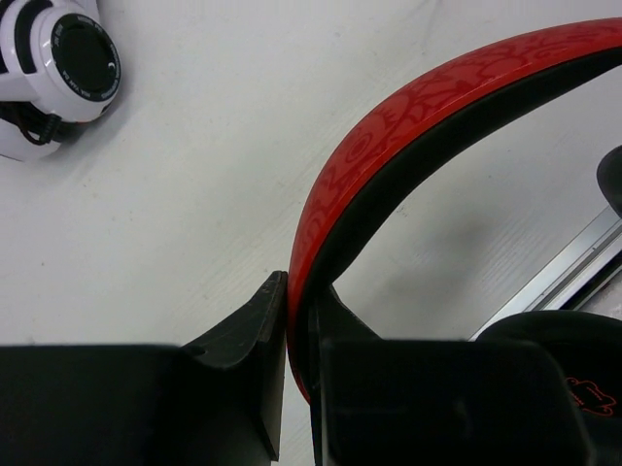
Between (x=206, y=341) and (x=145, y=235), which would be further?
(x=145, y=235)

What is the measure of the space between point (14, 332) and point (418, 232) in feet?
1.297

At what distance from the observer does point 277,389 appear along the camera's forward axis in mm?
103

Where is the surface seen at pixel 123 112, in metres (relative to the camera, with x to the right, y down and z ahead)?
(-0.180, -0.120, 0.358)

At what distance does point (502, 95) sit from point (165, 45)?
359 mm

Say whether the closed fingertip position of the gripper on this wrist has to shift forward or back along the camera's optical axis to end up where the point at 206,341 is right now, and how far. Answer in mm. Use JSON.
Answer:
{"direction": "back", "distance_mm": 67}

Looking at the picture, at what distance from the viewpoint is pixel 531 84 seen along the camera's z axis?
0.083 m

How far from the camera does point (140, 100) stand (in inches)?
14.02

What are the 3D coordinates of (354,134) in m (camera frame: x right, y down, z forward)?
(0.012, -0.031, 0.113)

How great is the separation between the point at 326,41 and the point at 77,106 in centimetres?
21.7

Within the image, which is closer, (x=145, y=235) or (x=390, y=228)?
(x=390, y=228)

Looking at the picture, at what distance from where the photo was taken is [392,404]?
0.102 feet

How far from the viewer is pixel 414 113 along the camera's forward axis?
3.66 inches

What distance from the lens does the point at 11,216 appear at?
1.210 ft

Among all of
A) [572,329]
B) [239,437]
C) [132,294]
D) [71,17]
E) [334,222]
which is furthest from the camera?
[132,294]

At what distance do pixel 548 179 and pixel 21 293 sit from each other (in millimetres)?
493

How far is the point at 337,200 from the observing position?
0.331ft

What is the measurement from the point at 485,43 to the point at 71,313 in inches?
17.67

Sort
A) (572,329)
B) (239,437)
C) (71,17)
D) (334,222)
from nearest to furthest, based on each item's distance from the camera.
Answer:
(239,437) → (334,222) → (572,329) → (71,17)

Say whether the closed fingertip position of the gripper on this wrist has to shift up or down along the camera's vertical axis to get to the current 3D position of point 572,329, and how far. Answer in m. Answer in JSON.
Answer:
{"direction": "down", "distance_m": 0.024}

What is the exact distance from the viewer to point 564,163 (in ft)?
1.021

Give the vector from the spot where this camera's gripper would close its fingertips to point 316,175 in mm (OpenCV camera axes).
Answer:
(8, -72, 186)

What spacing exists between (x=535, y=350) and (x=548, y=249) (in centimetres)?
32.6

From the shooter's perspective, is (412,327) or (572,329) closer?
(572,329)

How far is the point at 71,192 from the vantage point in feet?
1.188

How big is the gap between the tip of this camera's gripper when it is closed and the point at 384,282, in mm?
190

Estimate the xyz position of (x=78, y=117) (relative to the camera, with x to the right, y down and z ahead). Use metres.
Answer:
(-0.197, -0.101, 0.315)
